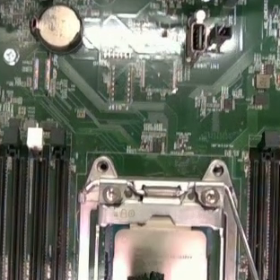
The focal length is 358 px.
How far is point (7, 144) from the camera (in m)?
0.156
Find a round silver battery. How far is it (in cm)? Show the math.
Location: (61, 27)
Opposite edges: (40, 12), (79, 44)
Size in pixels = √((79 - 40)² + (44 - 12)²) = 50 px
True size ≈ 2.3 cm
Distance from the camera = focal length · true size / size in pixels = 358 · 2.3 / 50 = 16.5 cm
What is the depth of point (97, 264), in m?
0.167
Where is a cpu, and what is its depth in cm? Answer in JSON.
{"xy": [169, 250], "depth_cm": 16.4}
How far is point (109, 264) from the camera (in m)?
0.166
